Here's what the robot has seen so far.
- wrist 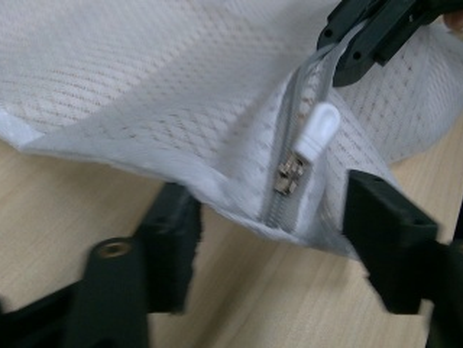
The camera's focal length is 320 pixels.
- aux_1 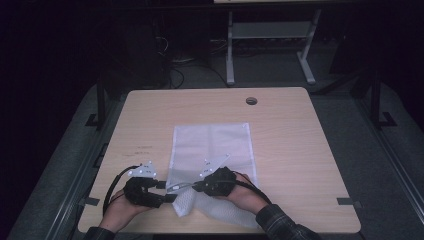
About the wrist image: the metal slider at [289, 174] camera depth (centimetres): 12.0
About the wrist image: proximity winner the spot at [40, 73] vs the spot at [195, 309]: spot at [195, 309]
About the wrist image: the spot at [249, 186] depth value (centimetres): 10.5
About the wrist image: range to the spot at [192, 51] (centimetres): 19.7
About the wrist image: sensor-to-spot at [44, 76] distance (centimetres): 16.8
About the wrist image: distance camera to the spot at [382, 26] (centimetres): 12.2
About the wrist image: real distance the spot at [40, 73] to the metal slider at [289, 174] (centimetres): 14.2
